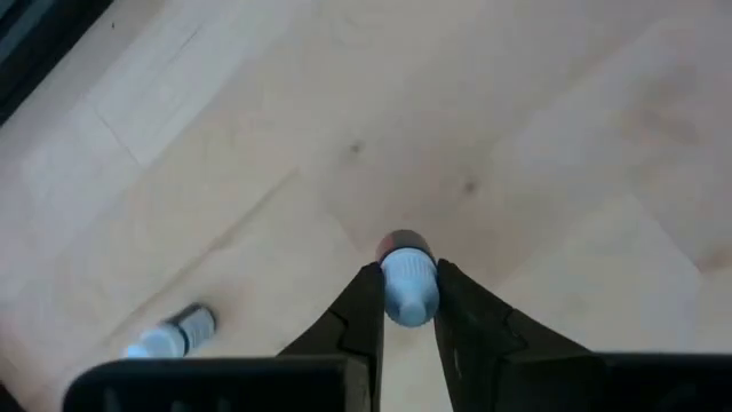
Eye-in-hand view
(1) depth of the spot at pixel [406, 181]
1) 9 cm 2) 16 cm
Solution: 2
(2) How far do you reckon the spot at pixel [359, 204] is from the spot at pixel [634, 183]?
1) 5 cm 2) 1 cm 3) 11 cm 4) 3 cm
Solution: 3
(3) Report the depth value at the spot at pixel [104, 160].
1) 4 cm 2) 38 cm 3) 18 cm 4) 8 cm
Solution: 3
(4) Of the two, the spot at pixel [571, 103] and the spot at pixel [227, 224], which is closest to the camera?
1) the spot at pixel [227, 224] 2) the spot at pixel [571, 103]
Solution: 2
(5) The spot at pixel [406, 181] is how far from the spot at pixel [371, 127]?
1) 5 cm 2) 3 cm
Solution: 2
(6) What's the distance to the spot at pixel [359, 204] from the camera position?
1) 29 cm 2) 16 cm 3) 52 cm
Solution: 2
